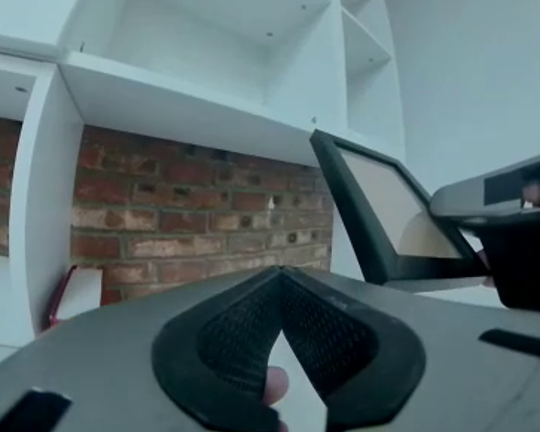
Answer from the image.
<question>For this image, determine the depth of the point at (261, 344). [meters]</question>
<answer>0.104 meters.</answer>
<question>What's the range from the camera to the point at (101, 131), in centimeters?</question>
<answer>38.0 centimeters.</answer>
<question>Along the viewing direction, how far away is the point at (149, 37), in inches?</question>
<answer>13.6 inches.</answer>
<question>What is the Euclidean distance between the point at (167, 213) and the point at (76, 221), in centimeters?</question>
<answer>19.1 centimeters.</answer>
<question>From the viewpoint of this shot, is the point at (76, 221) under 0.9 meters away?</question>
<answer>Yep.</answer>
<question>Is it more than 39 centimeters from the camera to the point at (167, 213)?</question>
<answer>Yep.</answer>
